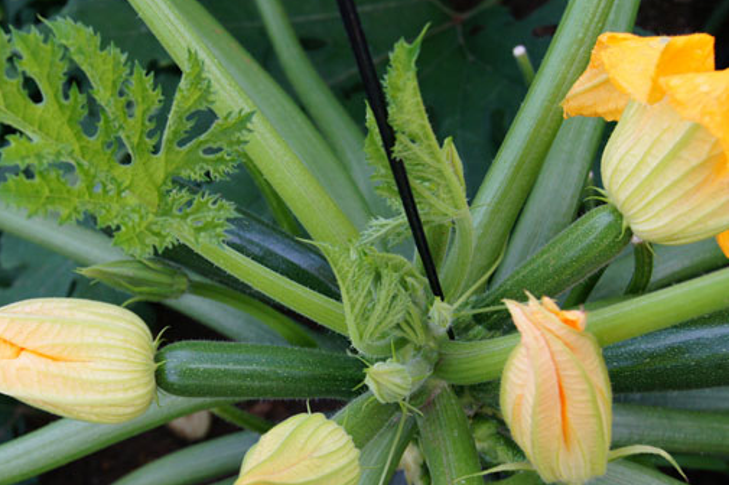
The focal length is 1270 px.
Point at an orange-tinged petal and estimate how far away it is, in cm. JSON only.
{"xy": [634, 71], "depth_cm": 52.7}
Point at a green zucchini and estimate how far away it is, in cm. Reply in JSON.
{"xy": [256, 371], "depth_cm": 60.9}
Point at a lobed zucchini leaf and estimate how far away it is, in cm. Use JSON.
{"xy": [70, 121], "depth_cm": 56.1}
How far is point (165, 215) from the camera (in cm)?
58.7
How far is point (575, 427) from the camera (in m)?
0.51
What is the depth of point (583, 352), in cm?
49.2
